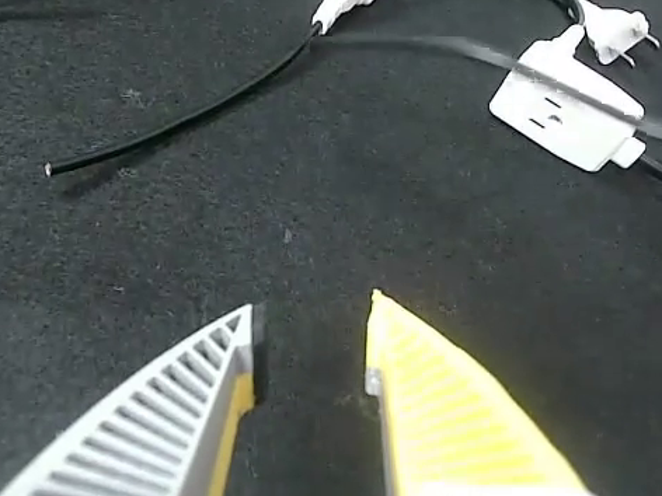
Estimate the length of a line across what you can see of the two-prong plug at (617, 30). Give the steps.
Real size ≈ 2.4 cm
Edge pixels: (611, 63), (622, 10)
Size in the image = √((622 - 611)² + (63 - 10)²) = 54 px
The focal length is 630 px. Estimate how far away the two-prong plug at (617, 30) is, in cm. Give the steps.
Depth = focal length × real size / size in the image = 630 × 2.4 / 54 = 28.0 cm
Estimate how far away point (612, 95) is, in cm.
23.5
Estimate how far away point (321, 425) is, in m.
0.177
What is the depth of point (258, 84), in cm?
25.4
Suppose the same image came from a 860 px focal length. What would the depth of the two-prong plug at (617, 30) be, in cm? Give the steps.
Depth = focal length × real size / size in the image = 860 × 2.4 / 54 = 38.2 cm
